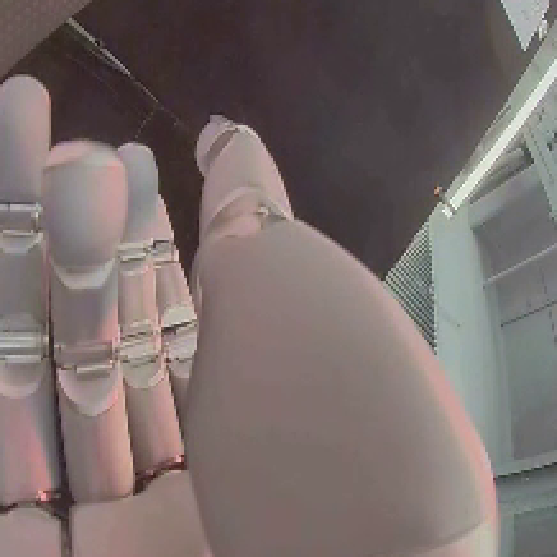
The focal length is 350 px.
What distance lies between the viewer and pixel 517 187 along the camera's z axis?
272.9 cm

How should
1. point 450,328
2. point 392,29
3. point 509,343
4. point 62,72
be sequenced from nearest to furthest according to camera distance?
point 62,72, point 392,29, point 450,328, point 509,343

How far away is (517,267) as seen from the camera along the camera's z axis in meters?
2.649

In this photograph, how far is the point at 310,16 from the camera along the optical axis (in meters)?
0.826

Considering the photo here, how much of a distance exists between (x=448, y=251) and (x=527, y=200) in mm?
1233

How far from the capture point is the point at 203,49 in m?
0.831

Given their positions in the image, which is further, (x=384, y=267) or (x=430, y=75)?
(x=384, y=267)

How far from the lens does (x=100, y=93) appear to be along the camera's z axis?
2.517 ft

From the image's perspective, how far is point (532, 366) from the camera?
7.461 ft

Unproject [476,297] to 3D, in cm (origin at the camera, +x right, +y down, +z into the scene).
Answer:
(156.0, 13.4, 249.6)

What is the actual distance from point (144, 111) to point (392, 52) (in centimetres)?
71.5

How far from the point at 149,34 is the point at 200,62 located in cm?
15.3

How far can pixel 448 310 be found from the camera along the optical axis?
6.760 feet

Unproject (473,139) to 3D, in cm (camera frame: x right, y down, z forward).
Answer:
(65.9, -36.2, 102.3)

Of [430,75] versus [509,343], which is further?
[509,343]

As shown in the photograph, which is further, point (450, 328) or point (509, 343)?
point (509, 343)

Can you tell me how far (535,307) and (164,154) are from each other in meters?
2.921

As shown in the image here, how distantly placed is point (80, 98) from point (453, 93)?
1.077 metres

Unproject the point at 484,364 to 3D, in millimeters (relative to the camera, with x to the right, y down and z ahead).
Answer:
(1472, 499, 2227)

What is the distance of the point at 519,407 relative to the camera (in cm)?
222.9

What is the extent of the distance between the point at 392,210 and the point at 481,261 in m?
2.276

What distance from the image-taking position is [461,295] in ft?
7.503

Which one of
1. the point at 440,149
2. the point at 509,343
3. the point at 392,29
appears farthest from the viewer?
the point at 509,343
